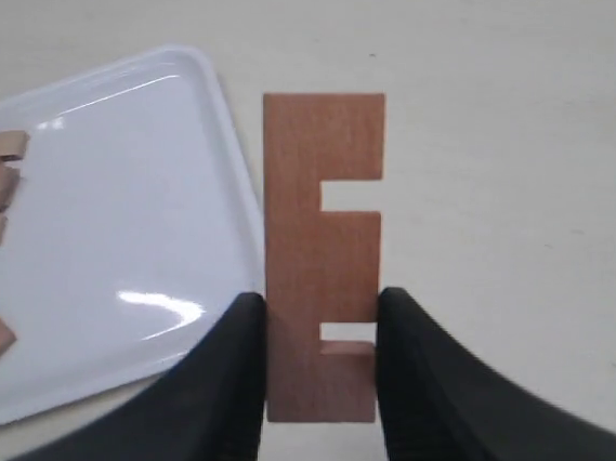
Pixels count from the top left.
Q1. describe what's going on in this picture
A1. two dark gripper fingers are at the bottom of the view, on either side of a flat reddish-brown piece with notches cut into its right side. to the left is a shiny white tray with a few brownish pieces at its far edge. everything is over a pale, plain surface.

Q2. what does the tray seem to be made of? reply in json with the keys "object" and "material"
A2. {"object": "tray", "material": "plastic"}

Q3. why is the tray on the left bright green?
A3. it isn't green, the tray on the left is white.

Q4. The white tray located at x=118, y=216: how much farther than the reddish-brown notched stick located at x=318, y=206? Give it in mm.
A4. Approximately 187 millimetres

